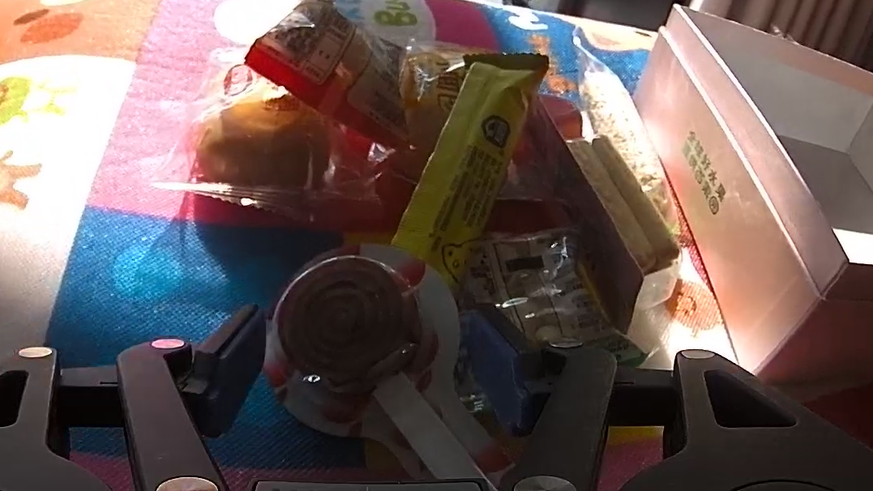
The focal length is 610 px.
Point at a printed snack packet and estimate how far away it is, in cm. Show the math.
Location: (464, 173)
Edge pixels: (436, 145), (505, 174)
Size in pixels = √((505 − 436)² + (174 − 145)²) = 75 px
Actual size ≈ 2.7 cm
Distance = focal length × actual size ÷ size in pixels = 610 × 2.7 ÷ 75 = 22.0 cm
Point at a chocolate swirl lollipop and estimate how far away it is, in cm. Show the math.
Location: (347, 316)
Edge pixels: (288, 360), (405, 286)
Size in pixels = √((405 − 288)² + (360 − 286)²) = 138 px
Actual size ≈ 3.9 cm
Distance = focal length × actual size ÷ size in pixels = 610 × 3.9 ÷ 138 = 17.2 cm
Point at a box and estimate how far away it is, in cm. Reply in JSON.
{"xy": [802, 254], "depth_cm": 16.1}
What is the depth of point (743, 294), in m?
0.19
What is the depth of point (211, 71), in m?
0.29
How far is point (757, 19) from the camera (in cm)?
59.0
